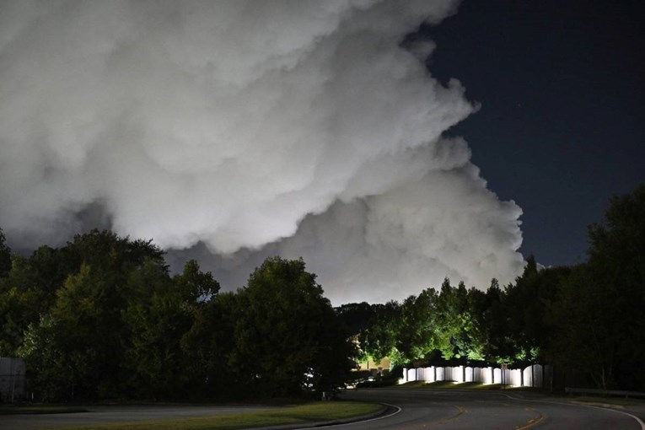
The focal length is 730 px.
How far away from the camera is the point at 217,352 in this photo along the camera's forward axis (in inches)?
2082

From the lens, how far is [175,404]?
4838cm

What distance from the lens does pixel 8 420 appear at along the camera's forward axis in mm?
30688

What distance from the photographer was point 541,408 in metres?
40.6

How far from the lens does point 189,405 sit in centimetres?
4666

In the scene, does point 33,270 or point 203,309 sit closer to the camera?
point 203,309

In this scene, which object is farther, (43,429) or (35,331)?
(35,331)

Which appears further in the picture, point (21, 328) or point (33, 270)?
point (33, 270)

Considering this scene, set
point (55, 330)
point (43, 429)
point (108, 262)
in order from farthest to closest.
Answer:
point (108, 262) → point (55, 330) → point (43, 429)

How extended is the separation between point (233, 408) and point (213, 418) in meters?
12.2

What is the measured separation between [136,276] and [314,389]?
55.2 ft

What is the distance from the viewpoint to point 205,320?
172 ft

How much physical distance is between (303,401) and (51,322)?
737 inches

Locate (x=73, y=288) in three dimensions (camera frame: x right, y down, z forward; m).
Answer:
(-18.61, 5.52, 54.72)

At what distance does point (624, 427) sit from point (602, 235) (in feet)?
116

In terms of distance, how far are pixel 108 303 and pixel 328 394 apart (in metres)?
18.1

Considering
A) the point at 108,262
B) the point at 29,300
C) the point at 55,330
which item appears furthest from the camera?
the point at 108,262

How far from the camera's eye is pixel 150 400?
5097 cm

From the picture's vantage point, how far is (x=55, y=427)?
26.6 meters

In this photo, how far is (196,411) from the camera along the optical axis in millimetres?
39750

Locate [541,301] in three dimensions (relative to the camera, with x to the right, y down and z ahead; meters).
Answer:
(22.16, 8.74, 73.94)

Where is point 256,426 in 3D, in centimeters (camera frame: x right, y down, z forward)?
(-251, 806, 2791)

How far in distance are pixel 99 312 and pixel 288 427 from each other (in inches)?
1147
